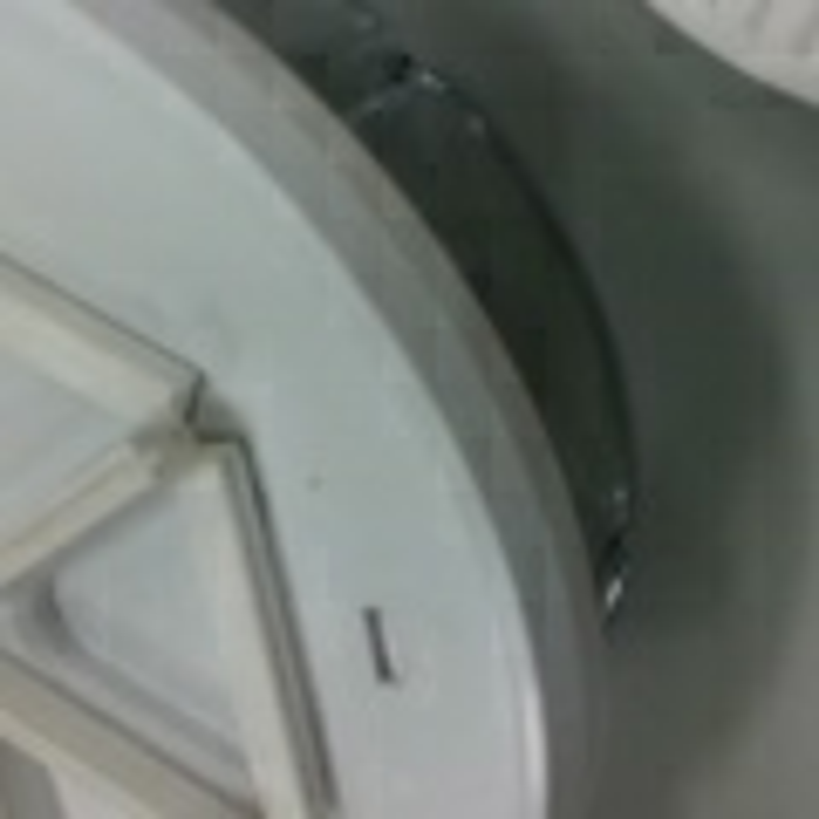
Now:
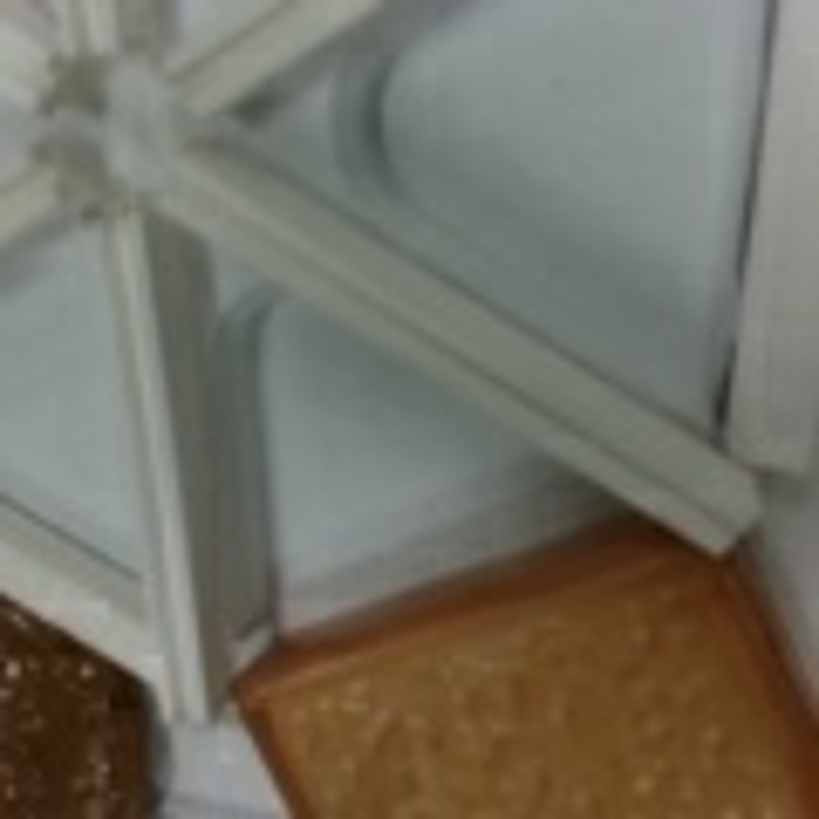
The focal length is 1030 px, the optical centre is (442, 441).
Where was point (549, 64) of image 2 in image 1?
[129, 579]
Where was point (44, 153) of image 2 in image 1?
out of view
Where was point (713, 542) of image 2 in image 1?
out of view
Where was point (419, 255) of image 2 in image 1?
[82, 681]
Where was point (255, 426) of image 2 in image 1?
[36, 762]
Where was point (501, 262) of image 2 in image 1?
[136, 682]
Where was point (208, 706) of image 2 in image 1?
out of view
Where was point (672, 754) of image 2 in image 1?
out of view
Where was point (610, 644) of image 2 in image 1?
out of view
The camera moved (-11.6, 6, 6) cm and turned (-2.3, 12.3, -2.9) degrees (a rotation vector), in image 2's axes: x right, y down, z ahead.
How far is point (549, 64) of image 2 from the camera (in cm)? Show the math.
Match in image 1: (129, 579)
Lens distortion: small
With the camera's turn undone = (129, 579) rotated by (2.3, -12.3, 2.9) degrees = (-138, 525)
Disparity in x = -138 − 549 = -687 px
Pixels from centre = -138 − 442 = -580 px
Depth = (focal length × move right − pixels from centre × move ahead) ÷ disparity = (1030 × (-11.6) − (-580) × 6) ÷ (-687) = (-11948 − (-3480)) ÷ (-687) = -8468 ÷ (-687) = 12.3 cm
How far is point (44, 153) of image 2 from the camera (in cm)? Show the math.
Match in image 1: out of view, so can't triangulate
Depth by eye ≈ 12.6 cm
